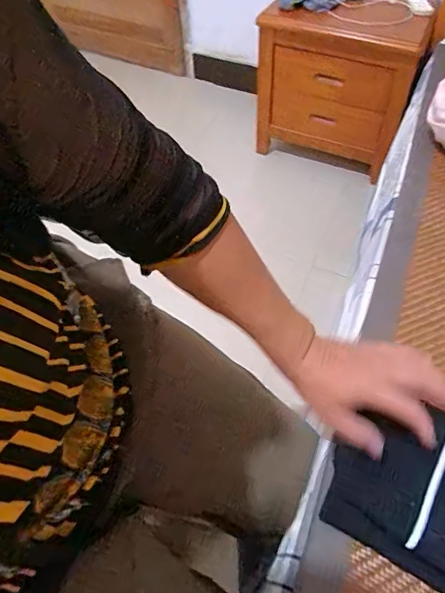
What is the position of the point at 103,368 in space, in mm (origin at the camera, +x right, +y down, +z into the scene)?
(-106, 61, 433)

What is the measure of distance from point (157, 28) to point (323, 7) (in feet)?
3.25

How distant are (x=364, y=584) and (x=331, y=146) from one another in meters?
1.27

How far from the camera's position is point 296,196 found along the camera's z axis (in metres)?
1.56

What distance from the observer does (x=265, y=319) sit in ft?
1.34

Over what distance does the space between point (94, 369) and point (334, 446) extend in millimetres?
272

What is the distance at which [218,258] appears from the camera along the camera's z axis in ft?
1.26

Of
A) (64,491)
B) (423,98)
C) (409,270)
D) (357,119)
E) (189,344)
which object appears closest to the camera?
(64,491)

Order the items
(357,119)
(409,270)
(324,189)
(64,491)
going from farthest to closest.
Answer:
(324,189) → (357,119) → (409,270) → (64,491)

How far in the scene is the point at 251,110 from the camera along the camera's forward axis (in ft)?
5.57

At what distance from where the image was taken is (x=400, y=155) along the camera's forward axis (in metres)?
0.93

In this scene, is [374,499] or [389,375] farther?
[374,499]

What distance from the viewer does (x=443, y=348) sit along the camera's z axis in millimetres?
573

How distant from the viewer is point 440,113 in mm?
714

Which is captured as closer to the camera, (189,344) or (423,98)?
(189,344)

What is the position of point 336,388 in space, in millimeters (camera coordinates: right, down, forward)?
(108, 82, 423)

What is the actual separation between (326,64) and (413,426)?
1.15 meters

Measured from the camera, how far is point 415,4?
1.16m

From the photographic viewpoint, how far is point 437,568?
424 millimetres

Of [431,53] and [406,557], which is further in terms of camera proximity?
[431,53]

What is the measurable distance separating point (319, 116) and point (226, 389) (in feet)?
3.67

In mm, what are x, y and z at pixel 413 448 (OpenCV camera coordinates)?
(198, 151, 473)

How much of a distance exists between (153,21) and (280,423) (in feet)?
6.37
